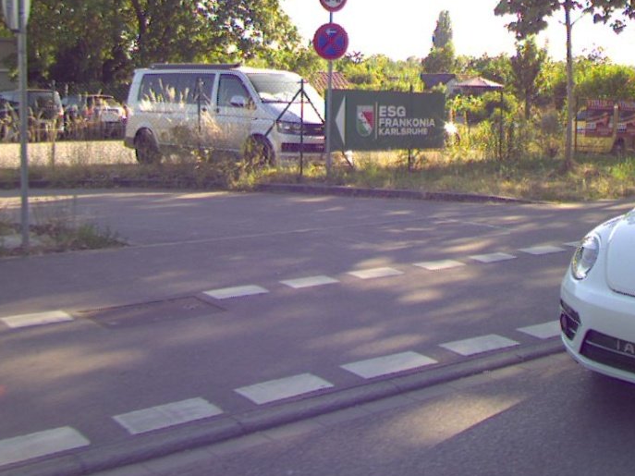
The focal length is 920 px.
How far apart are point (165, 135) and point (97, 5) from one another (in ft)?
65.0

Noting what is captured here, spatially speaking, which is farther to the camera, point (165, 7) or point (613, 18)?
point (165, 7)

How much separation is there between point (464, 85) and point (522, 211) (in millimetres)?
51560

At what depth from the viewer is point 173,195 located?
42.3ft

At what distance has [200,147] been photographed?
15484mm

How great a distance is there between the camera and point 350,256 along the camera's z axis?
818 cm

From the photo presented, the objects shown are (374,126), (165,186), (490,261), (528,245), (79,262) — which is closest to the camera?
(79,262)

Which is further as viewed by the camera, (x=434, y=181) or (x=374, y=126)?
(x=374, y=126)

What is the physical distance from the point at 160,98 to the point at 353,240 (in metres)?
7.76

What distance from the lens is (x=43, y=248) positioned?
8.18 meters

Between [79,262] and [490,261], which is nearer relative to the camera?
[79,262]

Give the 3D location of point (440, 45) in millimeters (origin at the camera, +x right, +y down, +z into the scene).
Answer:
(10182, -15167, 74166)

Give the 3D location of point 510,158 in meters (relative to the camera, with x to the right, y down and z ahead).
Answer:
(3.70, -1.45, 17.38)

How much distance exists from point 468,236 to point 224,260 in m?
2.73

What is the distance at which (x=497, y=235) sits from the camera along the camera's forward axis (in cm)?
952

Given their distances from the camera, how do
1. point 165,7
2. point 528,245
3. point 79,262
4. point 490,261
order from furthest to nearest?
1. point 165,7
2. point 528,245
3. point 490,261
4. point 79,262

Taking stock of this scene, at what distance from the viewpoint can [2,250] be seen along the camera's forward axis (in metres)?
8.02

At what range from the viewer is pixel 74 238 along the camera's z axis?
8.56 meters

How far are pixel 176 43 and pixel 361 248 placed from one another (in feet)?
101

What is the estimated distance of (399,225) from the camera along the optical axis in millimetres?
9869

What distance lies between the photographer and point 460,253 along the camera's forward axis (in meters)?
8.48

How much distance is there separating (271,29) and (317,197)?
93.3 ft

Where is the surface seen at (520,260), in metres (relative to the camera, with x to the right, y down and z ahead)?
(1.83, 0.19, 8.29)
